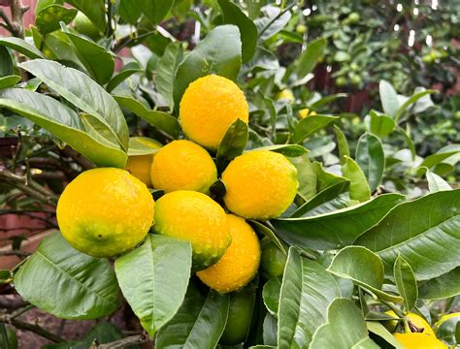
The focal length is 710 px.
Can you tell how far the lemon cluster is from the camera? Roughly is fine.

about 506 millimetres

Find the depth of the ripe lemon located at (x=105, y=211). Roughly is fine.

about 460 millimetres

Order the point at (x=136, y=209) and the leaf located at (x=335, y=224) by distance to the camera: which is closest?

the point at (x=136, y=209)

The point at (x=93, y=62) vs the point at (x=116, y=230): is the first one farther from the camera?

yes

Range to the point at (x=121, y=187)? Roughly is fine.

about 469 millimetres

